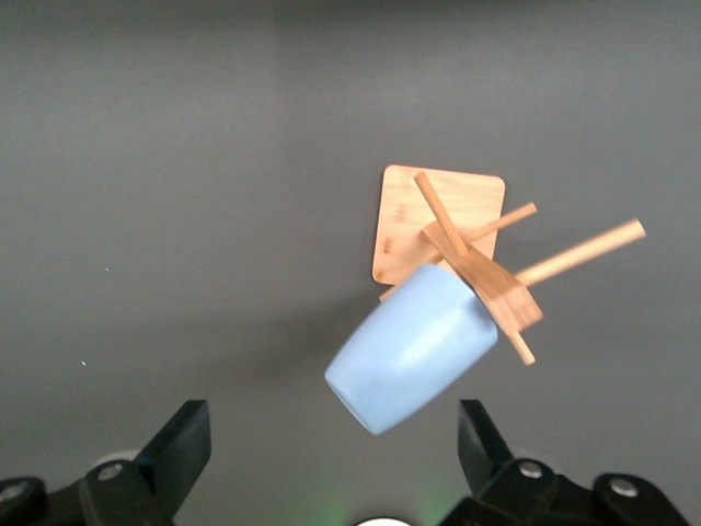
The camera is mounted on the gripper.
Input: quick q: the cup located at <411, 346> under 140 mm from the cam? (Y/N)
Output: N
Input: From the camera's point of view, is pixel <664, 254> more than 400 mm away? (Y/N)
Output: Y
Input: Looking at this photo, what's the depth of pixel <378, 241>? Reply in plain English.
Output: It's about 580 mm away.
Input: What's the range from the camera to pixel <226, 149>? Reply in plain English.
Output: It's roughly 570 mm from the lens.
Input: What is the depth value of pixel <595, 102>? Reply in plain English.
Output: 544 mm from the camera.
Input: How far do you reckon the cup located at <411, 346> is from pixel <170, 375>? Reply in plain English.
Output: The distance is about 502 mm.
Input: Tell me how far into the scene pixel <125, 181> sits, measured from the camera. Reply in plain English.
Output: Roughly 583 mm.
